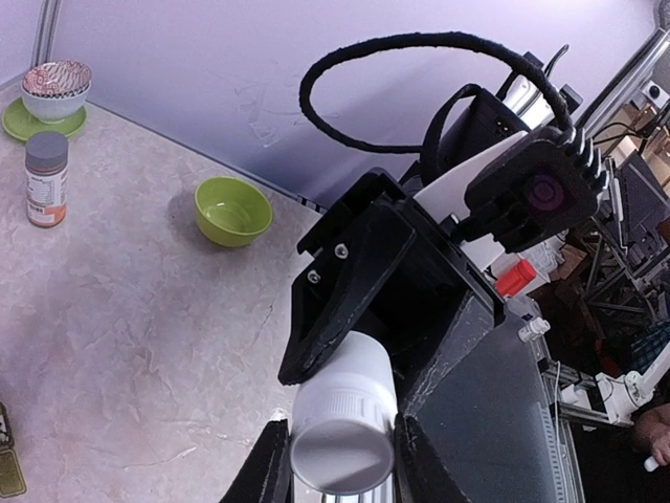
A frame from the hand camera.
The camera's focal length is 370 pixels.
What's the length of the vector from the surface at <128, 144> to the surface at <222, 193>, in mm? 196 mm
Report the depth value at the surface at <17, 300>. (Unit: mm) 285 mm
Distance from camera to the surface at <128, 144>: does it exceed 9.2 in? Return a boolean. true
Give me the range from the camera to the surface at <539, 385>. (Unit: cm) 67.3 cm
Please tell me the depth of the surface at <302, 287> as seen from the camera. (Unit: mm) 166 mm
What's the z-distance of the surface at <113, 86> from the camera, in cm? 59.0 cm
